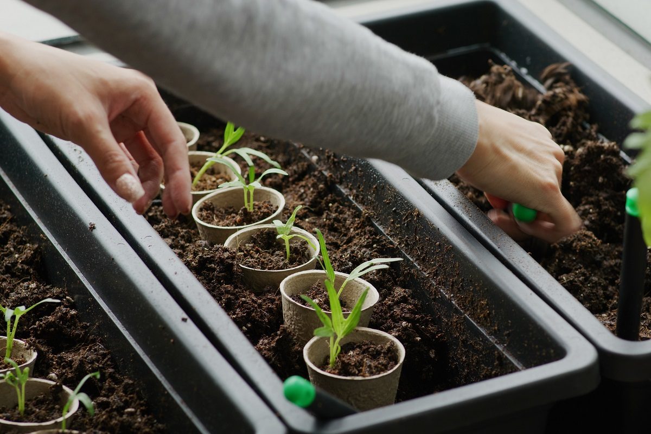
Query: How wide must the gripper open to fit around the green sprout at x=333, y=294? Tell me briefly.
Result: Best guess: 1.4 inches.
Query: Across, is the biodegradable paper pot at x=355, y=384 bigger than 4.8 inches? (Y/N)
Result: N.
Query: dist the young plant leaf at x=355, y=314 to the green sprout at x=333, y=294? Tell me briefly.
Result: About 0.8 inches.
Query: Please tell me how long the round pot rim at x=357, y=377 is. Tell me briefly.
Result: around 2.4 inches
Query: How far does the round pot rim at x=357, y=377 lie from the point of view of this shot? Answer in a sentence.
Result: It's about 29.1 inches away.
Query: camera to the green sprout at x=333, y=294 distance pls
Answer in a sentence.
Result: It's roughly 29.5 inches from the lens.
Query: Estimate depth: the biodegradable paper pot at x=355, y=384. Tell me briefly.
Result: About 28.9 inches.
